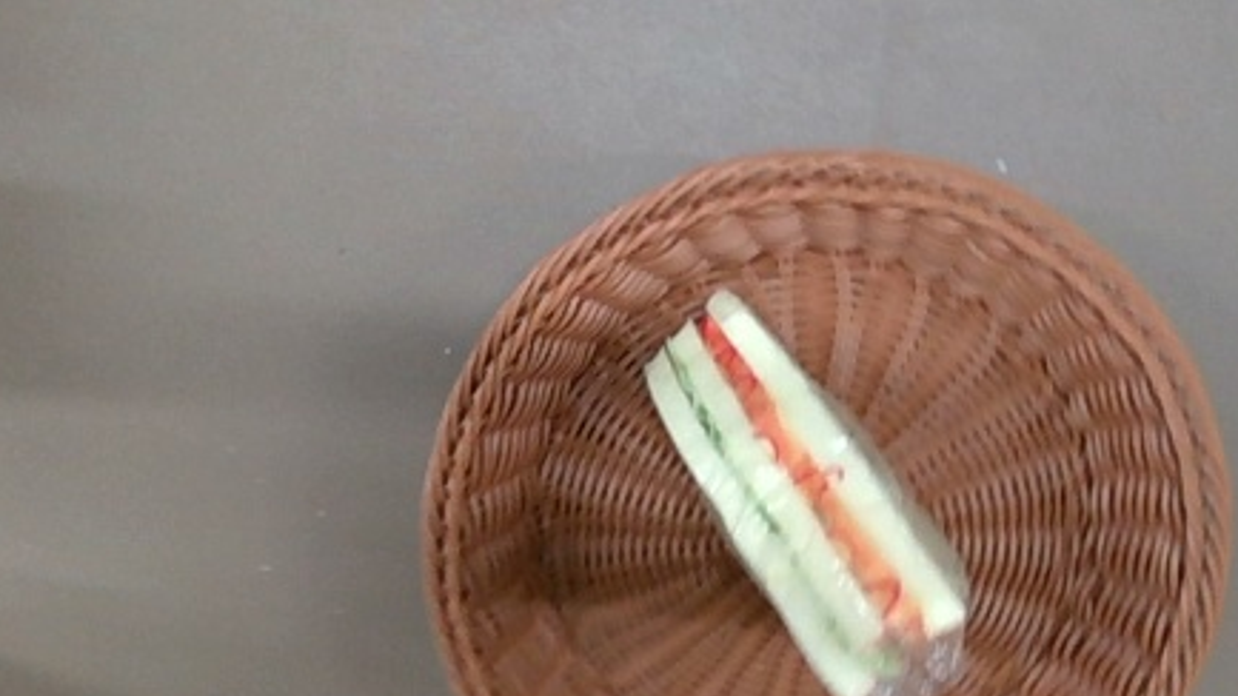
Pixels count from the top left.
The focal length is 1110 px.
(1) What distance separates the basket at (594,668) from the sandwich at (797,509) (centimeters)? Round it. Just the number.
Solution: 15
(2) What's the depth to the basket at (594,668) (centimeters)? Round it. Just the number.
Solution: 46
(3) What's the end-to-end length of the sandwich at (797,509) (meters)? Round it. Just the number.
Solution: 0.16
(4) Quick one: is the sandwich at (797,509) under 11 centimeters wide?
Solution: yes
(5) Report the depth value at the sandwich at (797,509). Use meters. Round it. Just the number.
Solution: 0.35
